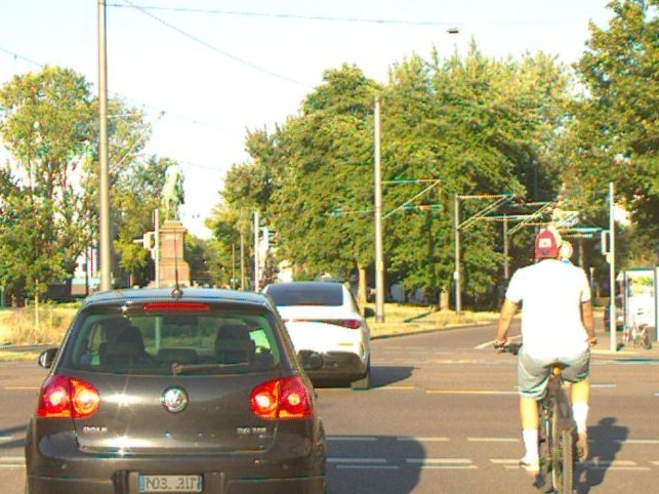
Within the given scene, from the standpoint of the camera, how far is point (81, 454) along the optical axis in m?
8.66

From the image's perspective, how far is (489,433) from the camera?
16.4 metres

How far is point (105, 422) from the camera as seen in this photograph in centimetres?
871

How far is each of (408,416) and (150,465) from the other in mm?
9829

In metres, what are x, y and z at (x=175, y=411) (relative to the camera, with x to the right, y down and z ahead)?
(-0.80, 0.82, 8.57)

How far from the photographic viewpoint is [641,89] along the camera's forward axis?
53330mm

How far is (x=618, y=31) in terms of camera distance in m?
61.8

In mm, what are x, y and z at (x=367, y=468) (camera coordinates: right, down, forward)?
(302, 1695, 13241)

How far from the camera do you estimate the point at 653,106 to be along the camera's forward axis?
177 ft

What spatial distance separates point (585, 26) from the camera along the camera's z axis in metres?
62.5

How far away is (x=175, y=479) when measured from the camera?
8.75m

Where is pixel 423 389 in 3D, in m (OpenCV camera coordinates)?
(1.27, 1.85, 22.46)

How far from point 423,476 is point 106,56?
42632mm

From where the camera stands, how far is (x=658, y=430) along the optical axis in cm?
1695
